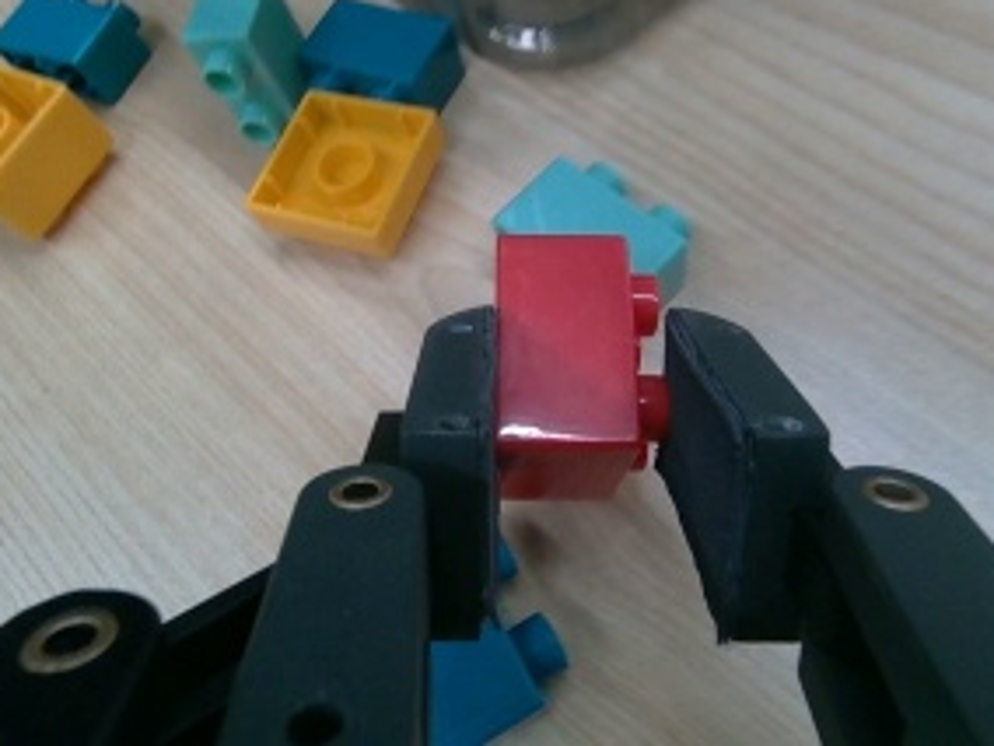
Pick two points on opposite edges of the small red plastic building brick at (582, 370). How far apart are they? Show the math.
Physical size: about 3.2 cm
Edge pixels: (582, 236), (582, 495)
Size in the image = 495 - 236 = 259 px
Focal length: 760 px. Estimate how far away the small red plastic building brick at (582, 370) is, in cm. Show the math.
Depth = focal length * physical size / size in the image = 760 * 3.2 / 259 = 9.4 cm
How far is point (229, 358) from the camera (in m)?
0.16
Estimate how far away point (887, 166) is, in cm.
15.0
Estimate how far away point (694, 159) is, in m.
0.16
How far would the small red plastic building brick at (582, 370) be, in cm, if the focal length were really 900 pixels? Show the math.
Depth = focal length * physical size / size in the image = 900 * 3.2 / 259 = 11.1 cm
